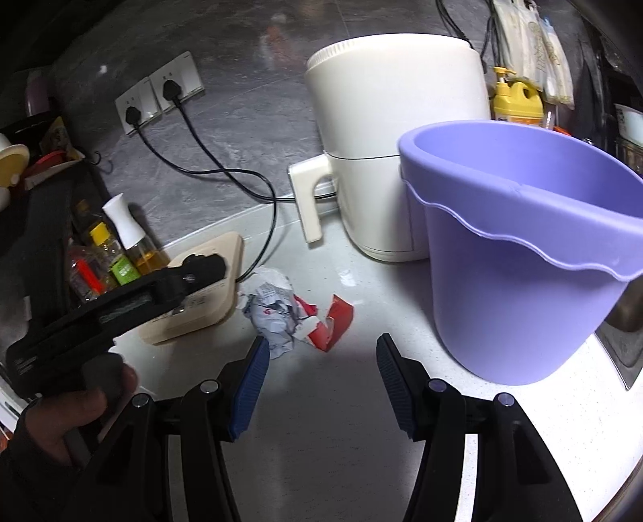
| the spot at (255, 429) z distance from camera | 0.182 m |
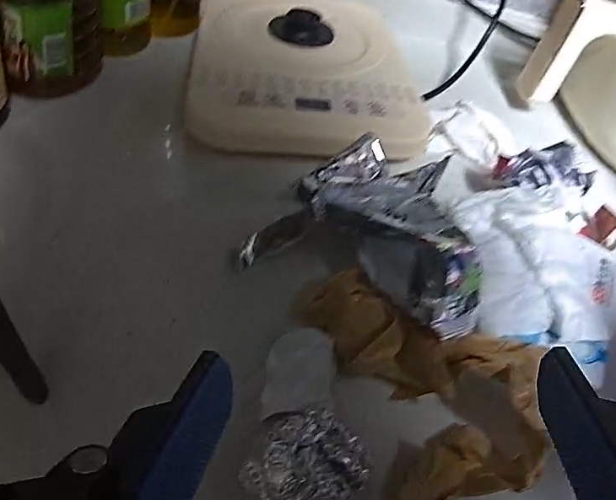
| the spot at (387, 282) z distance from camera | 0.237 m |
